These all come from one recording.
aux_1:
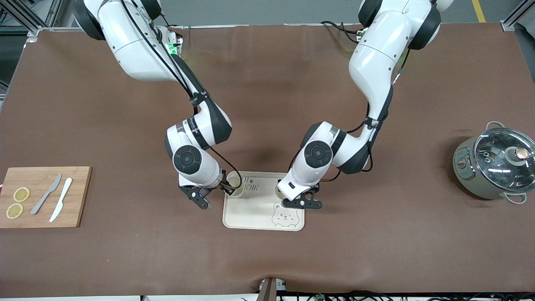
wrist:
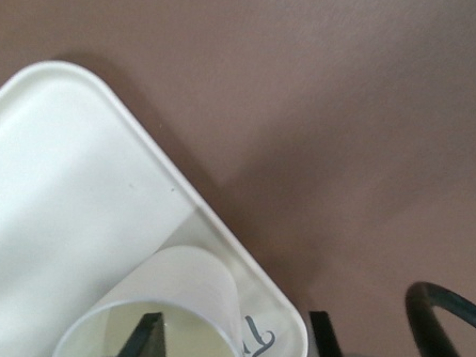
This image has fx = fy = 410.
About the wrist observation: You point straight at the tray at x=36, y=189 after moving 11.2 cm left and 4.6 cm up.
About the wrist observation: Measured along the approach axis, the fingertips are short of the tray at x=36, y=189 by 6.8 cm.
